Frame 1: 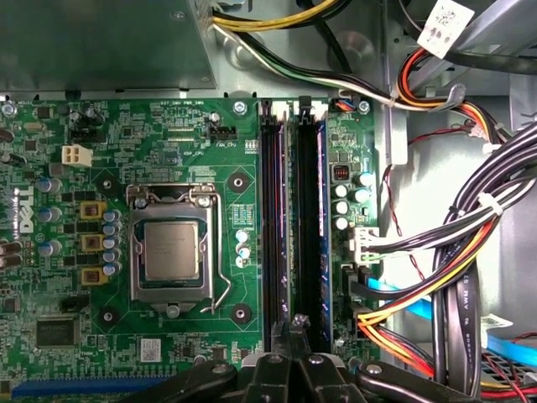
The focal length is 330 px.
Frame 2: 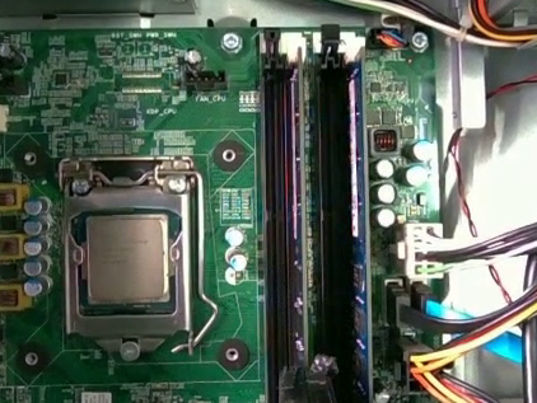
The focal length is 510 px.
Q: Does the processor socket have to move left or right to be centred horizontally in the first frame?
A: Right
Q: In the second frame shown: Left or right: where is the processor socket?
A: Left
